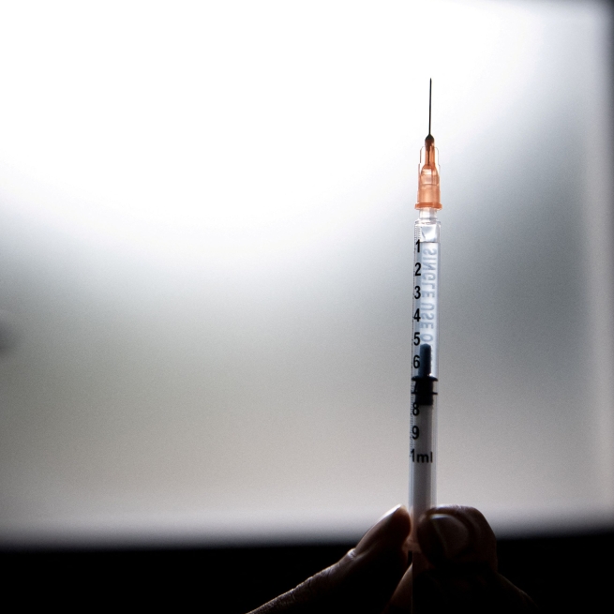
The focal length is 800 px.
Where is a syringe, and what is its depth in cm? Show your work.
Location: (425, 341)
Endpoints: (417, 566), (428, 135)
Apparent size = √((428 - 417)² + (566 - 135)²) = 431 px
True size ≈ 10.8 cm
Distance from the camera = focal length × true size / apparent size = 800 × 10.8 / 431 = 20.0 cm
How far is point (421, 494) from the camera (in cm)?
19.2
